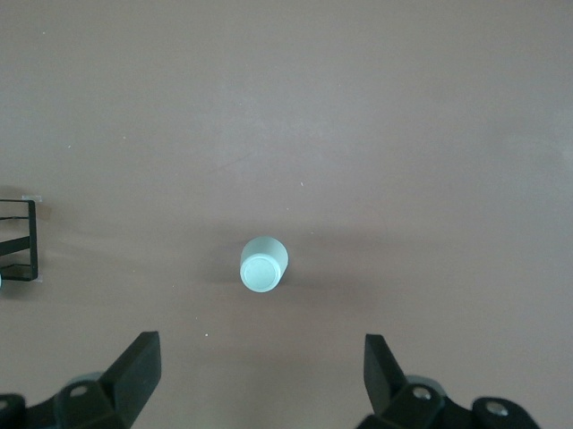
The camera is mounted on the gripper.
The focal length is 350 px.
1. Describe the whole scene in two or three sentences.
A pale mint cup sits near the middle of a plain greyish surface with a few specks on it. Part of a black frame is visible at the left edge, with a sliver of something pale blue-green by it. Two black gripper fingers come in from the bottom, open and holding nothing.
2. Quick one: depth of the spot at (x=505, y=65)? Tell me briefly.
Looks like 52.5 cm.
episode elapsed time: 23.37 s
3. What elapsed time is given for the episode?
23.37 s
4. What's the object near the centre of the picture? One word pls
Cup
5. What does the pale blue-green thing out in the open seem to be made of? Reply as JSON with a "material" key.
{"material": "plastic"}
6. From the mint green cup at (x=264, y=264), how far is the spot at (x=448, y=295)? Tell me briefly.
Roughly 31.9 cm in a straight line.
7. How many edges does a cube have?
A cube has 12 edges.
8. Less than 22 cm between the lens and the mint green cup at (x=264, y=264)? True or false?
false
